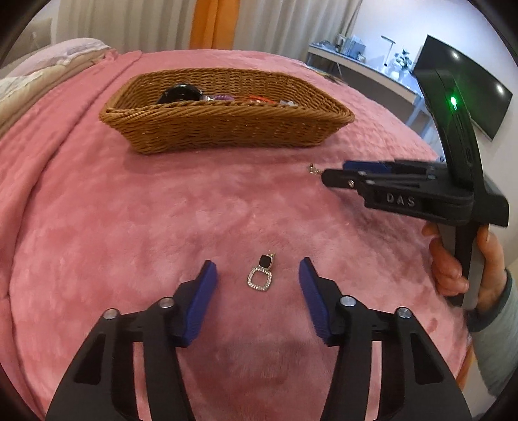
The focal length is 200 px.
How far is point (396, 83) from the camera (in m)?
0.940
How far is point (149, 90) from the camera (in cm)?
22.7
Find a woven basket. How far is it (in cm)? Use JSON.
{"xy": [189, 124], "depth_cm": 15.9}
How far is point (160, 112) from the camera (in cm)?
12.9
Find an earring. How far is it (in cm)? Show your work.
Location: (267, 259)
Edge pixels: (251, 270), (271, 272)
Apparent size = √((271 - 251)² + (272 - 270)²) = 20 px
Real size ≈ 1.3 cm
Distance from the camera = focal length · real size / apparent size = 200 · 1.3 / 20 = 13.0 cm
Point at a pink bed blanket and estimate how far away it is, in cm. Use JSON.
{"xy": [103, 225], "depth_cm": 11.8}
